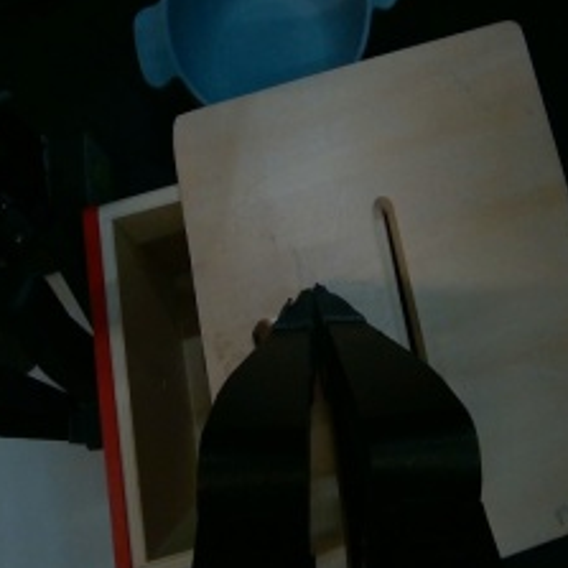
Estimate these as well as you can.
viewer distance to the surface at (329, 322):
12 centimetres
the surface at (306, 373) depth:
9 centimetres
dist the surface at (271, 411) to the surface at (329, 322):
4 centimetres
distance from camera to the surface at (271, 411):
8 centimetres
depth reading for the surface at (248, 421):
8 centimetres
